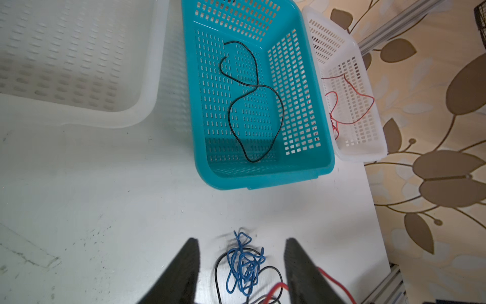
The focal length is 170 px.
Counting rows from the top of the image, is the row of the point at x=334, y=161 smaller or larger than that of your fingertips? smaller
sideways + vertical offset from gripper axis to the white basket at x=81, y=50 left by 8.6 inches and up by 3.9 inches
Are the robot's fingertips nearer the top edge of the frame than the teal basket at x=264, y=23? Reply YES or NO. NO
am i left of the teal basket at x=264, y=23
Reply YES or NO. YES
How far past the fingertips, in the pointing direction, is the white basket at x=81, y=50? ~8.0 inches
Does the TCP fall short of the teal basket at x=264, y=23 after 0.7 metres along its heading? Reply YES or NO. NO
